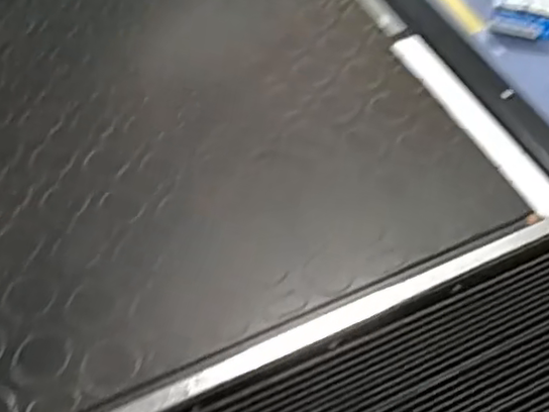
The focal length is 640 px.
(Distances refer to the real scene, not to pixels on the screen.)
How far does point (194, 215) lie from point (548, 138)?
1.085 feet

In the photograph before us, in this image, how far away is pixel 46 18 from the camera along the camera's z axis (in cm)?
72.6

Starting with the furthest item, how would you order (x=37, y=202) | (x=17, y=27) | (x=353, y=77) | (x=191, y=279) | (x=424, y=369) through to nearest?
(x=17, y=27)
(x=353, y=77)
(x=37, y=202)
(x=191, y=279)
(x=424, y=369)

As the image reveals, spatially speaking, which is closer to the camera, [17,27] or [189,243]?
[189,243]

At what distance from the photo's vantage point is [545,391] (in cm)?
46.0

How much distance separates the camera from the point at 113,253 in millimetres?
535

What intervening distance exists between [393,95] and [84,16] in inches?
14.21

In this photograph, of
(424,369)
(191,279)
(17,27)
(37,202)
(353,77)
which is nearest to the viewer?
(424,369)

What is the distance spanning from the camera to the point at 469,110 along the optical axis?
60.5 cm

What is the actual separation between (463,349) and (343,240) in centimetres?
12.7

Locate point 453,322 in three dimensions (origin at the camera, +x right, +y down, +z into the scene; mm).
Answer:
(137, 88, 486)

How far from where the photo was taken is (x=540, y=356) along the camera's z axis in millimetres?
474

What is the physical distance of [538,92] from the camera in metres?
0.61

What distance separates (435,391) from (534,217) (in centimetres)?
17.8

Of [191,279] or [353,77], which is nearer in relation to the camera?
[191,279]

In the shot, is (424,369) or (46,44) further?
(46,44)

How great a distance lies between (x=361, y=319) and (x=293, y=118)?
0.714 ft

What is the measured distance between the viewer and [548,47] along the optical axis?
643 mm

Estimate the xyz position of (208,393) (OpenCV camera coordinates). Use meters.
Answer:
(-0.046, 0.133, 0.467)

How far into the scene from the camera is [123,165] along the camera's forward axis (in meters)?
0.58

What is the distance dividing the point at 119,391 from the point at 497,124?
1.317 feet

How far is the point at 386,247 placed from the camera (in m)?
0.52

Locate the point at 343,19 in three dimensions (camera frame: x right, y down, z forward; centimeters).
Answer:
(7.8, -20.8, 70.1)
